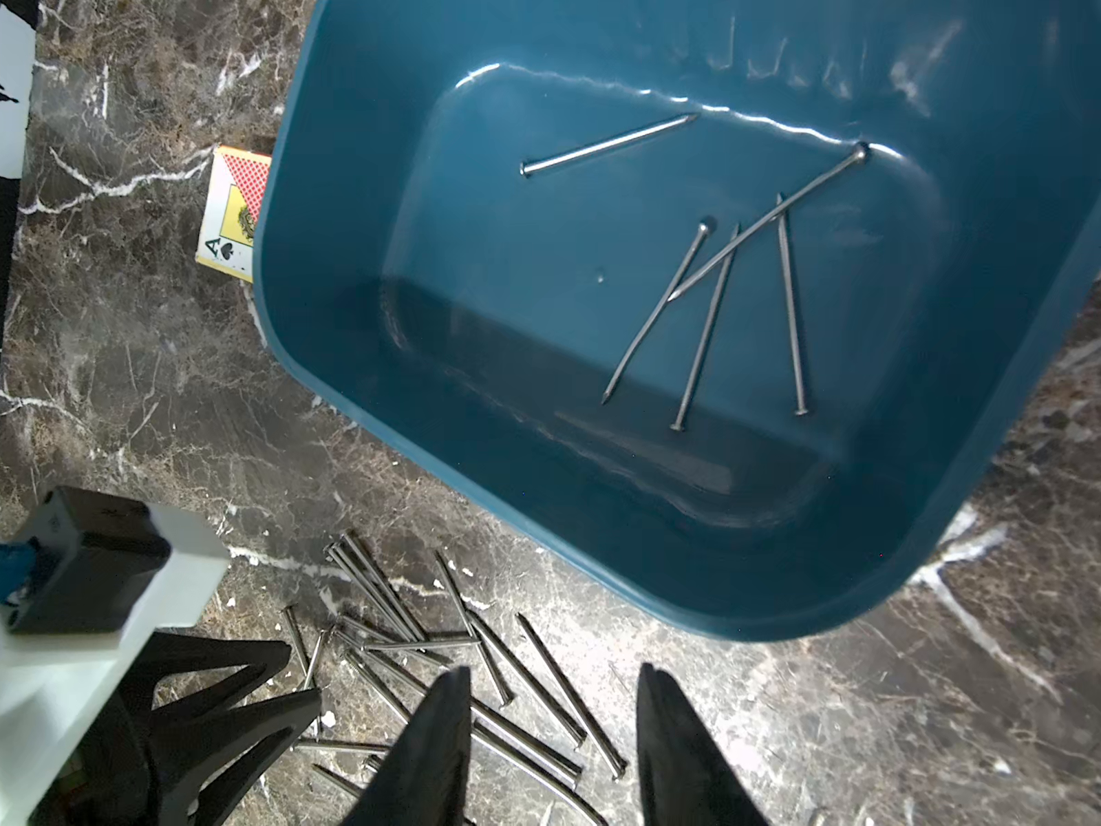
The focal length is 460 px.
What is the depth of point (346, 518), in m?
0.259
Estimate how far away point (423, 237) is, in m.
0.231
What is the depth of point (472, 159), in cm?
21.9
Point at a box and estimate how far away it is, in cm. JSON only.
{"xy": [352, 215], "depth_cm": 21.3}
